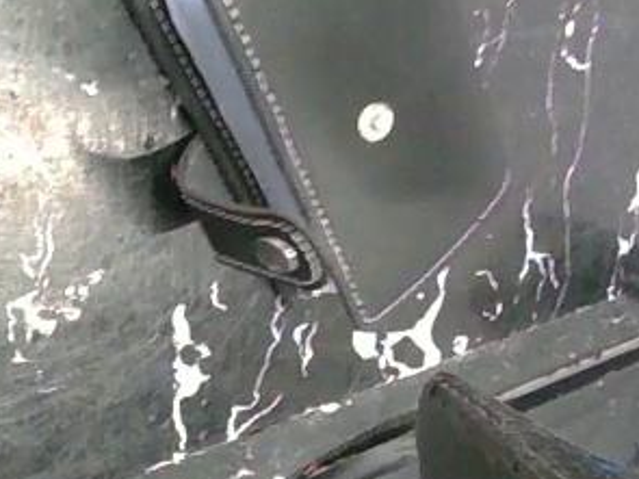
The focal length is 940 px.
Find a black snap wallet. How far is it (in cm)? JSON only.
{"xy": [300, 18], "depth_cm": 20.0}
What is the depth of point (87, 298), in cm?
22.1
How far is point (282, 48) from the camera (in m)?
0.200
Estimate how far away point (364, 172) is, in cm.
22.0
